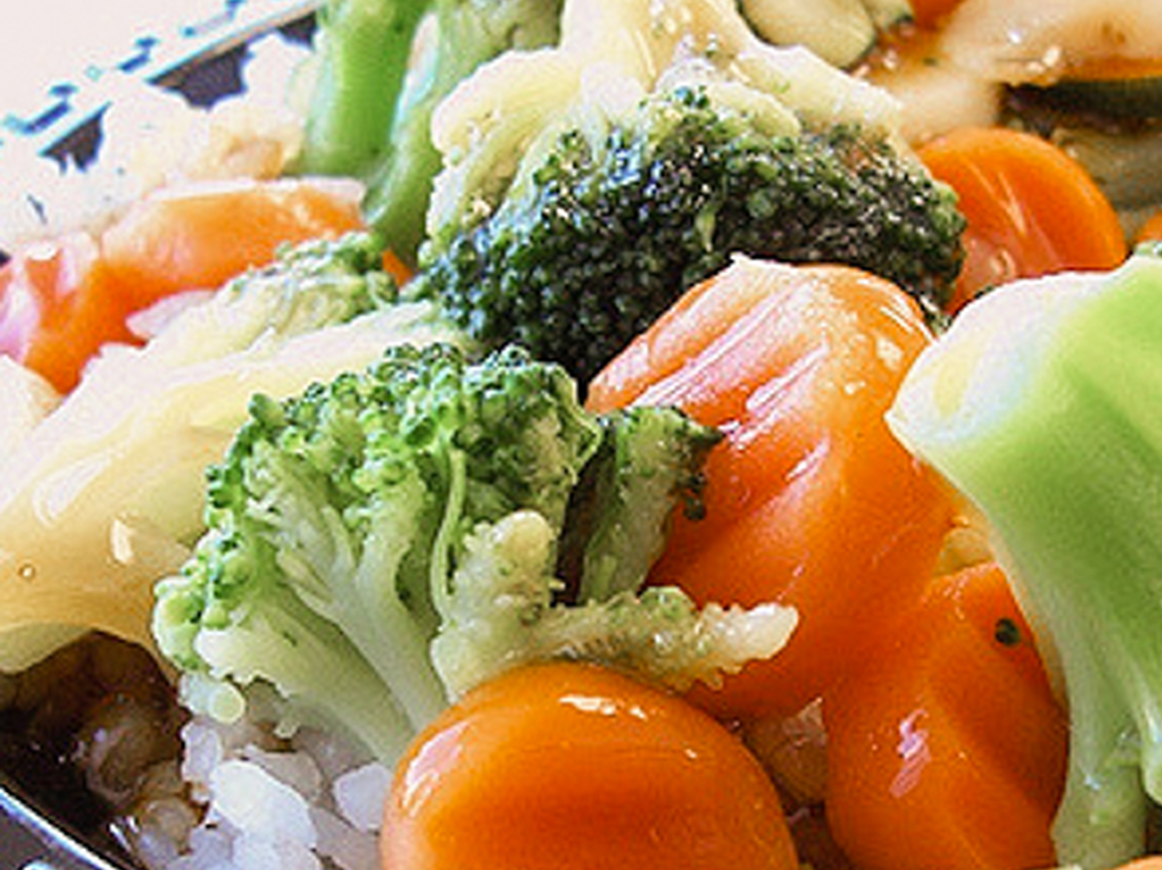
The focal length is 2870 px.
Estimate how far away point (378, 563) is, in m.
0.222
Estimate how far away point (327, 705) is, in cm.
23.1
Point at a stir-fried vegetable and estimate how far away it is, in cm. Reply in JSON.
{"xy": [427, 550], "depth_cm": 22.4}
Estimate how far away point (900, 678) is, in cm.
22.5
